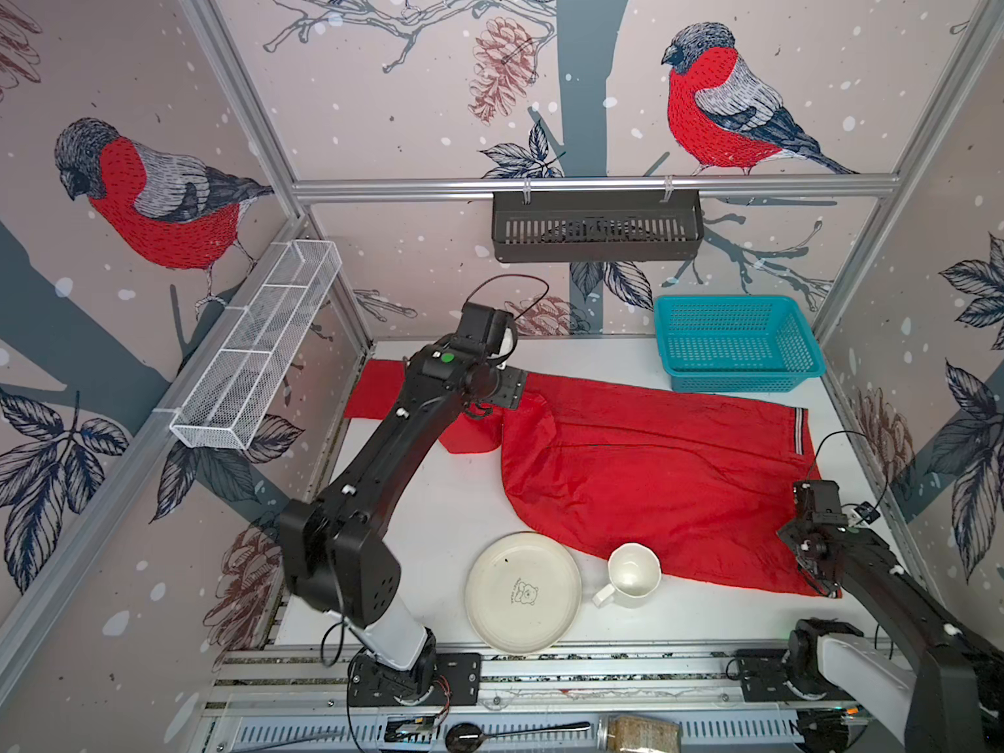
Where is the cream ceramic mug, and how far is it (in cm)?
(635, 570), 81.7 cm
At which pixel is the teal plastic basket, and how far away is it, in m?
(754, 342), 1.240 m
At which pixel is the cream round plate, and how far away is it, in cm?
(523, 593), 83.2 cm
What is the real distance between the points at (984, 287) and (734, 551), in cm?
59.0
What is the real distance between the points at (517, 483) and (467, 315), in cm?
40.8
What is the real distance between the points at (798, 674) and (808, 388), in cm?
62.3
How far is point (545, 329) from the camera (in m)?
1.287
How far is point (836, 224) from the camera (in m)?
1.043
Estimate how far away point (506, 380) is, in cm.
75.8
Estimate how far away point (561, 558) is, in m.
0.864
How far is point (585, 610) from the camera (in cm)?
81.1
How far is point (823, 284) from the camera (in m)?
1.171
